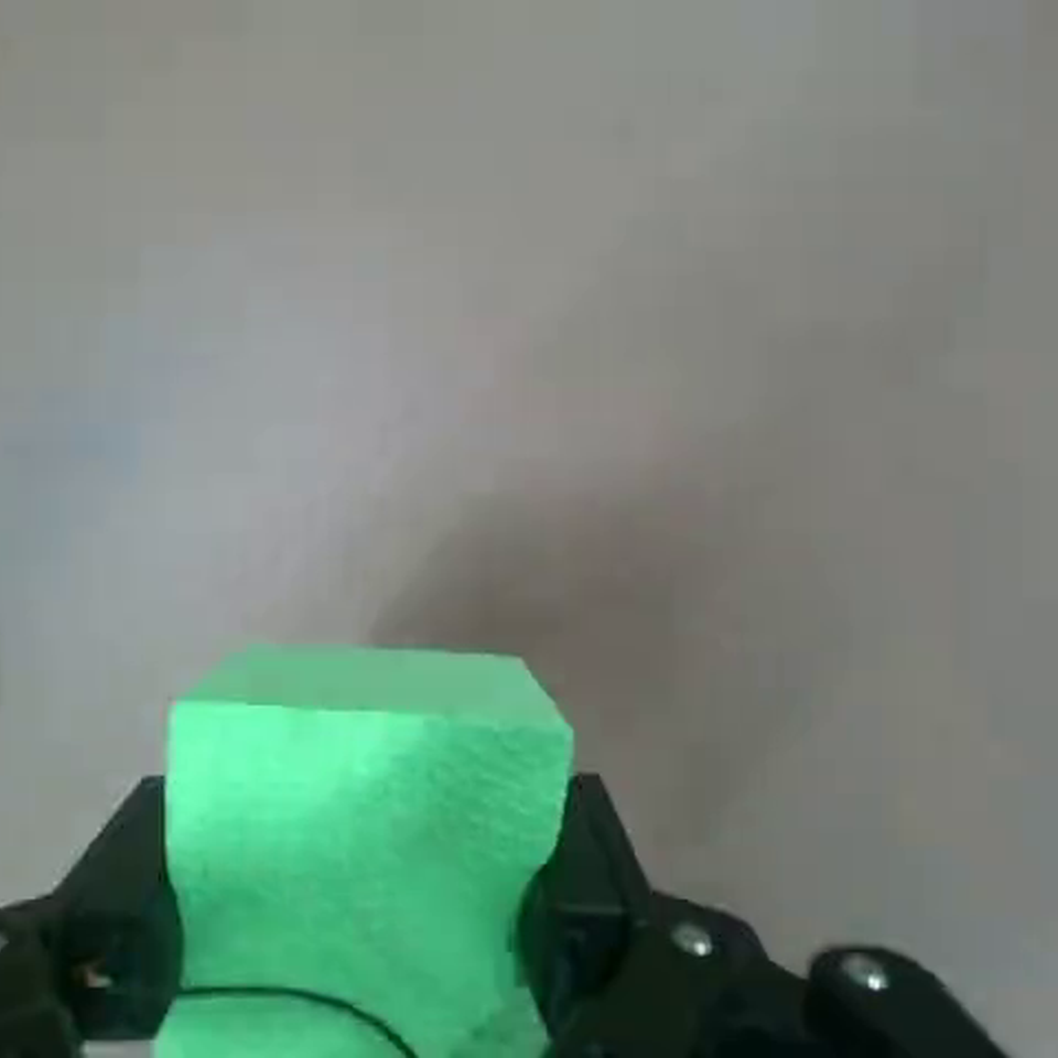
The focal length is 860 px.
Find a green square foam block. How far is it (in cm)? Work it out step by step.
Location: (366, 799)
Endpoints: (166, 835), (542, 862)
Apparent size = sqrt((542 - 166)^2 + (862 - 835)^2) = 377 px
Real size: about 5.3 cm
Distance = focal length * real size / apparent size = 860 * 5.3 / 377 = 12.1 cm
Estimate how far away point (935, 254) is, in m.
0.308
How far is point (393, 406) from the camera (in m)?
0.309
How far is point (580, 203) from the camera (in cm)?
30.4
